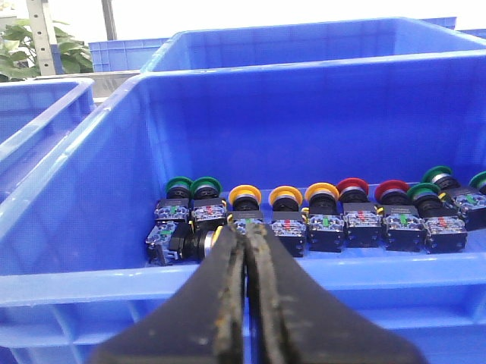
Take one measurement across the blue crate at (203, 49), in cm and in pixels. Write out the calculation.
Actual size ≈ 43.4 cm
Opposite edges: (155, 52), (456, 33)
Size in pixels = √((456 - 155)² + (52 - 33)²) = 302 px
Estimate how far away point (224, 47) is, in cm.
72.9
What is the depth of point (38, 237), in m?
0.204
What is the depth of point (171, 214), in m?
0.404
